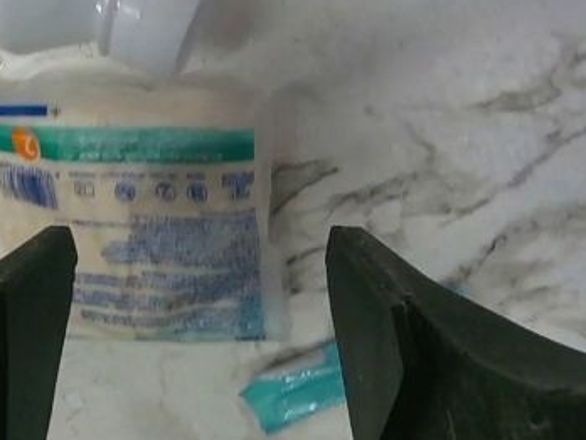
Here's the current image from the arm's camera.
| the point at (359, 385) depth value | 123 mm |
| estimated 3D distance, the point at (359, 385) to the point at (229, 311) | 72 mm |
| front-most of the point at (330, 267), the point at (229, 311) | the point at (330, 267) |
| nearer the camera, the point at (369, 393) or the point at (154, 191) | the point at (369, 393) |
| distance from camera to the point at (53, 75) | 178 mm |
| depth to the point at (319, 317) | 205 mm |
